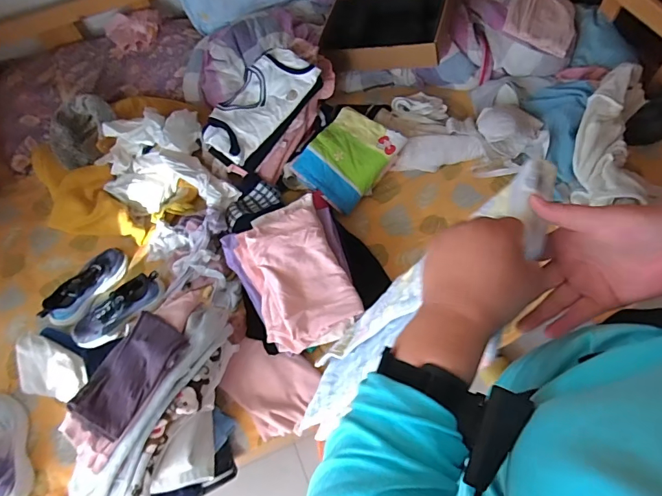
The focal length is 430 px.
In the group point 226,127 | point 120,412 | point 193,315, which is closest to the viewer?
point 120,412

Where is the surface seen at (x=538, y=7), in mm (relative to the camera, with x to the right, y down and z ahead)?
(514, -596, 1058)

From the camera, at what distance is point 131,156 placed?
3.682 feet

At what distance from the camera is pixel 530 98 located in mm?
1101

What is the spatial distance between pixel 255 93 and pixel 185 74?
1.125 feet

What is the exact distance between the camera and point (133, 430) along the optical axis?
0.715 metres

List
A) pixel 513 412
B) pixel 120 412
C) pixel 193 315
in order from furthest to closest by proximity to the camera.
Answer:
1. pixel 193 315
2. pixel 120 412
3. pixel 513 412

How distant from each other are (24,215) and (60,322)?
35.9 cm

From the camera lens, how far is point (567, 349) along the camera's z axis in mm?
352

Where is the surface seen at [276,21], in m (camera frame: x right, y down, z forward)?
(-0.155, -0.652, 1.225)

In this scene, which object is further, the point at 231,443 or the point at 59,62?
the point at 59,62

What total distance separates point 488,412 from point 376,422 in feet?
0.268

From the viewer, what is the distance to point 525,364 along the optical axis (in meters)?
0.382

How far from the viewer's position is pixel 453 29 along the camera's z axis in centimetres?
111.4

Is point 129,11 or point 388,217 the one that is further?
point 129,11

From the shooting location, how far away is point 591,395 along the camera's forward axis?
0.269m

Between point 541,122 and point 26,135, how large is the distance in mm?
1369

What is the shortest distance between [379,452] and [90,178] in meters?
1.118

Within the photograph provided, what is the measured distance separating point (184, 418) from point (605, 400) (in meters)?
0.699

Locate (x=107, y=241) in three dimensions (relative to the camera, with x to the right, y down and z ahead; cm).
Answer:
(-58.1, -1.8, 110.9)

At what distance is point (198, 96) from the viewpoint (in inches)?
48.71

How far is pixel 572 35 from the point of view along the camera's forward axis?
1082 mm

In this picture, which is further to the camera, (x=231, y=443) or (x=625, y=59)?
(x=625, y=59)
